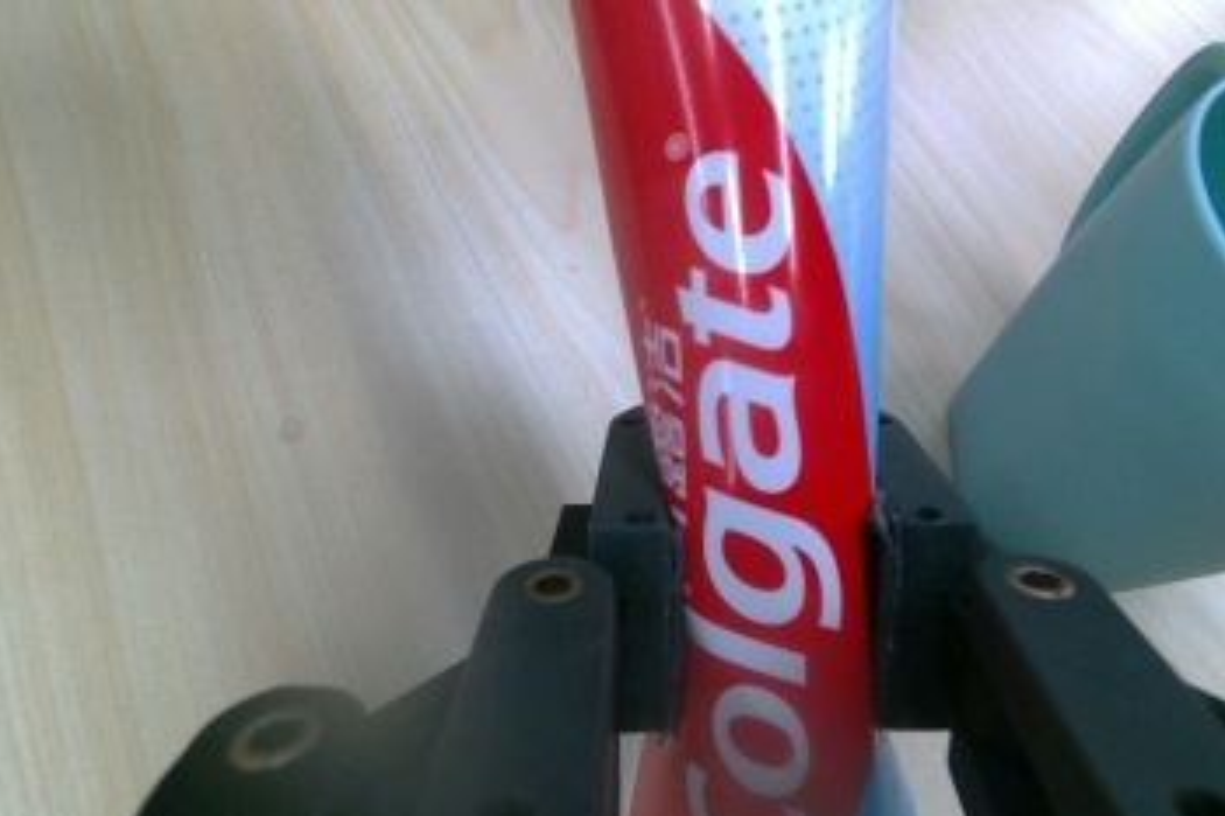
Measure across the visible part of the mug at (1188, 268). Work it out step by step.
Physical span ≈ 12.0 cm
Edges: (1188, 61), (1188, 576)
Span in the image = 576 - 61 = 515 px
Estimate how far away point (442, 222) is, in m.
0.216
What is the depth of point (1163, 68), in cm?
31.9
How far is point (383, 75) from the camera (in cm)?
23.8
